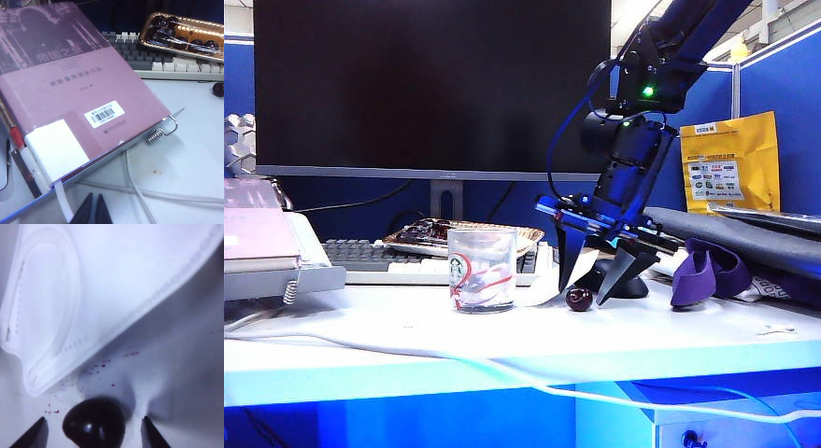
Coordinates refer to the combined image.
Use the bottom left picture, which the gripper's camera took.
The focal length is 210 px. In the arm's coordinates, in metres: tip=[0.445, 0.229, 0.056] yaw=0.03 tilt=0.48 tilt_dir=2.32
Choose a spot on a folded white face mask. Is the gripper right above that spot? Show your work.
Folded white face mask: at (116, 289)
Spot straight below the gripper: (97, 414)
Offset right in the picture ≈ 0.013 m
Offset up in the picture ≈ 0.057 m
Picture right, in the arm's axes = (cos(yaw), sin(yaw)) = (cos(0.03), sin(0.03)) = (1.000, 0.030)
Picture up, in the arm's axes = (-sin(yaw), cos(yaw)) = (-0.030, 1.000)
Move = offset right · picture right + offset up · picture up = 0.013 · (1.000, 0.030) + 0.057 · (-0.030, 1.000) = (0.011, 0.057) m
Target = tip + move = (0.445, 0.229) + (0.011, 0.057) = (0.456, 0.286) m
Length of the move = √(0.011² + 0.057²) = 0.058 m
Lined up (within 0.02 m)? 0.058 ≥ 0.02, so no
